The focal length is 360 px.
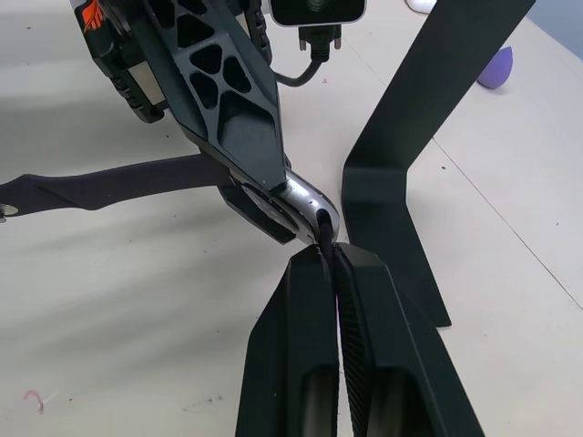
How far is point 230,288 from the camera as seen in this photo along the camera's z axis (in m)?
0.20

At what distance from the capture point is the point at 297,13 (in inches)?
6.01

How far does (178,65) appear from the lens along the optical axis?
0.282 ft

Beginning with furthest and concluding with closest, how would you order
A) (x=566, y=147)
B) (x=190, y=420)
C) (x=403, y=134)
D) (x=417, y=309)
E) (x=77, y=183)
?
(x=566, y=147) > (x=403, y=134) > (x=190, y=420) > (x=77, y=183) > (x=417, y=309)

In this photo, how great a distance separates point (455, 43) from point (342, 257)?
0.466ft

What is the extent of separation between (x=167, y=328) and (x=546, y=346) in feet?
0.77

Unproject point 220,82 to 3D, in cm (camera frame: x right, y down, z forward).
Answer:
(-1.7, -3.3, 8.7)

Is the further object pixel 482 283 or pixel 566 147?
pixel 566 147

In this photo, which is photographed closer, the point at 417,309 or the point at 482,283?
the point at 417,309

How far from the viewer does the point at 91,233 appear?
0.20 meters

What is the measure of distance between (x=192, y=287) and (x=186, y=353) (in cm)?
3.5

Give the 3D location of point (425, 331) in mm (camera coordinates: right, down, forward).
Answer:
(24, 21, 66)

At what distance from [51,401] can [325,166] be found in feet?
0.70

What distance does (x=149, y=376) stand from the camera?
16.5cm

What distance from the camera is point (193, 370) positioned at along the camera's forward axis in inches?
6.74

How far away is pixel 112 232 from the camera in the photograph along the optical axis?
7.83 inches

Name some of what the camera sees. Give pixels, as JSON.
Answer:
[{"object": "long band", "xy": [99, 187]}]

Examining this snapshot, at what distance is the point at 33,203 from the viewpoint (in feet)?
0.36
